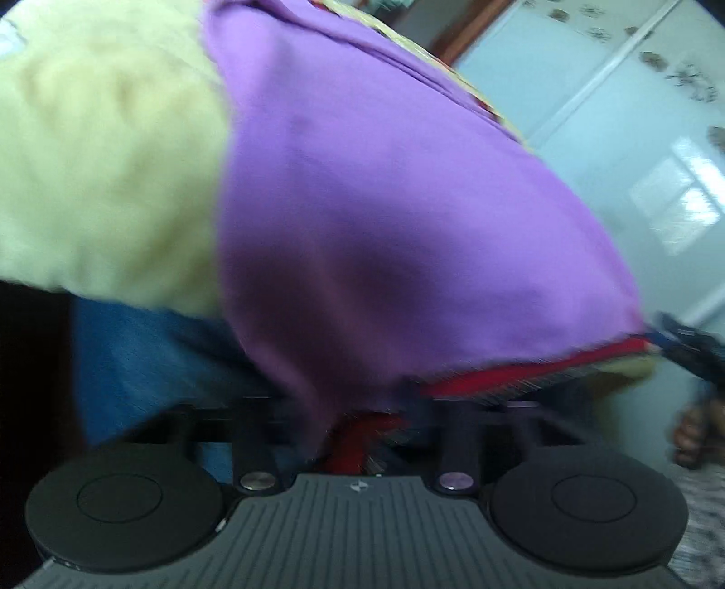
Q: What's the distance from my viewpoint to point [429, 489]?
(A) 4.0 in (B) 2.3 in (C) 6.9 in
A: (B) 2.3 in
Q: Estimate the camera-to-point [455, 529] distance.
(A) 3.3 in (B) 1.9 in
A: (B) 1.9 in
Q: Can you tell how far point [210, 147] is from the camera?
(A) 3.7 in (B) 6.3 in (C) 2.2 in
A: (A) 3.7 in
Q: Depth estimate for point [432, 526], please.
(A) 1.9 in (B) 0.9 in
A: (A) 1.9 in
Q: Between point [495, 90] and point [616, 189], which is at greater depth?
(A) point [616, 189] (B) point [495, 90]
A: (B) point [495, 90]
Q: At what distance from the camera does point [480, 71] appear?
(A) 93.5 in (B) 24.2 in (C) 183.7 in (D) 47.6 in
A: (D) 47.6 in
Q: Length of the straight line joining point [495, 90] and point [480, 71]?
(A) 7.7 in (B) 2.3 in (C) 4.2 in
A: (A) 7.7 in
